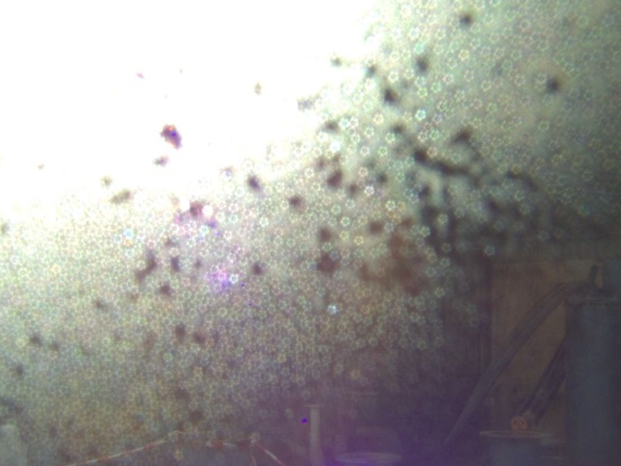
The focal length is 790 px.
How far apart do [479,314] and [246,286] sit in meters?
6.71

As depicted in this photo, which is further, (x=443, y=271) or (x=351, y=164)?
(x=443, y=271)

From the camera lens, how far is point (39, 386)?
6.54 m

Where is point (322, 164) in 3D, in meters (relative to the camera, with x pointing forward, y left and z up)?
(14.60, -0.19, 1.16)

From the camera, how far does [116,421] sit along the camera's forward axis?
690cm

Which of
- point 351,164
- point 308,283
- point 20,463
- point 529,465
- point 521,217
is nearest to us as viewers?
point 529,465

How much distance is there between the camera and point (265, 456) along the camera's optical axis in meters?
8.44

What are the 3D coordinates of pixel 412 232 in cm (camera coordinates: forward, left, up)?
(1885, -234, -1)

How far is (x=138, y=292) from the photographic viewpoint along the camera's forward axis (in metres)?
15.1

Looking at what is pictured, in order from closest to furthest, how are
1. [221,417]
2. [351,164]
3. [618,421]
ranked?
[618,421]
[221,417]
[351,164]

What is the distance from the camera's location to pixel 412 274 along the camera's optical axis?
64.6 feet

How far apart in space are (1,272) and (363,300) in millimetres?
10087

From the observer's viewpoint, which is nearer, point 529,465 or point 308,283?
point 529,465

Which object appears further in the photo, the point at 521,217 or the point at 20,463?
the point at 521,217

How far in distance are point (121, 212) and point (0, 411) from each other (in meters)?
12.8

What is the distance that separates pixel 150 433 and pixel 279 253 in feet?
48.9

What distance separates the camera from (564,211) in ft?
54.4

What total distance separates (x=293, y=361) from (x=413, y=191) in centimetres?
550

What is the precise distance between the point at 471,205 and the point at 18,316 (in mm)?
11096

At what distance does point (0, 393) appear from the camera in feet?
20.3

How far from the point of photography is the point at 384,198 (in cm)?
1641

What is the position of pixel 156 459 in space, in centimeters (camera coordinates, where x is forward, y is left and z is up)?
(691, 139, -195)

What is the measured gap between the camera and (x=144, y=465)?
6.53m
